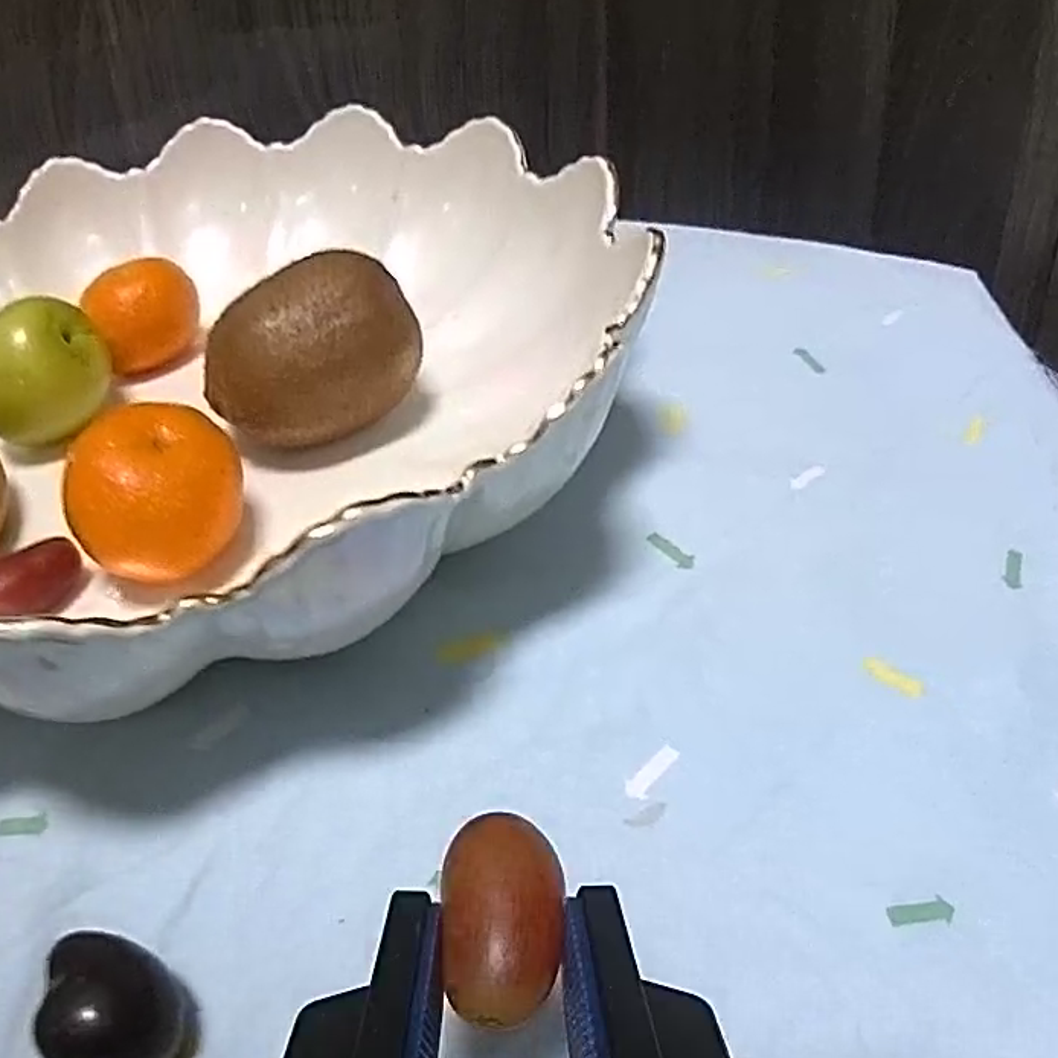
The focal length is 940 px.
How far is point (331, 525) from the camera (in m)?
0.146
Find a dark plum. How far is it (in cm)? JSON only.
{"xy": [109, 1009], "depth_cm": 14.1}
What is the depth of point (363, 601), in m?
0.172
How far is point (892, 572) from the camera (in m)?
0.226
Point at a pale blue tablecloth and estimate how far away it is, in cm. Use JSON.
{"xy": [868, 567], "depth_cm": 22.8}
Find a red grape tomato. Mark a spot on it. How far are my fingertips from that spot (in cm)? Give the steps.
Where the fingertips would meet: at (506, 926), depth ≈ 12.9 cm
Red grape tomato: at (502, 936), depth ≈ 11.5 cm
Ahead = object depth − fingertip depth = 11.5 − 12.9 = -1.4 cm
Right of the fingertips ≈ -0.1 cm
Down from the fingertips ≈ -0.3 cm
Straight-line distance = √(ahead² + right² + down²) = √((-1.4)² + (-0.1)² + (-0.3)²) = 1.4 cm
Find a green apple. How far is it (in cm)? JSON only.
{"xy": [37, 372], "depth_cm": 25.1}
